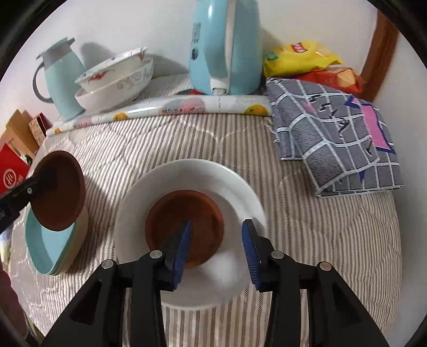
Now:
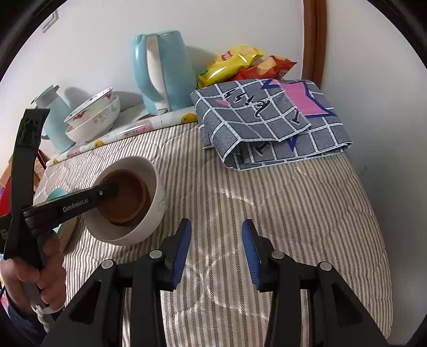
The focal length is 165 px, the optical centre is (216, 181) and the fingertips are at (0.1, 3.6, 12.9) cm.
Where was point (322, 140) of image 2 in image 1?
[383, 177]
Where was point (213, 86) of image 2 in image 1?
[295, 82]
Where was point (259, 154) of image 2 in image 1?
[338, 182]
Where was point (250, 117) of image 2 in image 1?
[335, 136]
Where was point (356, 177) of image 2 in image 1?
[396, 217]
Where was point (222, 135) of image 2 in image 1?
[324, 159]
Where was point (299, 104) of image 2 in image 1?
[372, 133]
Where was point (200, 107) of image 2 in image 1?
[286, 106]
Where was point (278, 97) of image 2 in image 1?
[357, 120]
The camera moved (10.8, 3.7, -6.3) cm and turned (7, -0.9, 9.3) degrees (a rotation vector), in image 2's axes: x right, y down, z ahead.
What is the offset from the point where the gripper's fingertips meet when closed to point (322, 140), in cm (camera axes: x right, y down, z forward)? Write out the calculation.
Match in image 1: (383, 177)
Lens distortion: too large to triangulate
Estimated depth ≈ 23.2 cm
Right of the camera ≈ 18.0 cm
Down from the camera ≈ -7.1 cm
From the fingertips = (right, down, depth) - fingertips = (18.0, -7.1, 23.2) - (0.1, 3.6, 12.9) = (17.9, -10.7, 10.3) cm
Would closing now pinch that exact spot? no
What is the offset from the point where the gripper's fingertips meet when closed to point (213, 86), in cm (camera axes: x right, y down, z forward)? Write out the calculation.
Match in image 1: (295, 82)
Lens distortion: too large to triangulate
Estimated depth ≈ 28.0 cm
Right of the camera ≈ -0.6 cm
Down from the camera ≈ -18.4 cm
From the fingertips = (right, down, depth) - fingertips = (-0.6, -18.4, 28.0) - (0.1, 3.6, 12.9) = (-0.7, -22.0, 15.1) cm
Would closing now pinch that exact spot? no
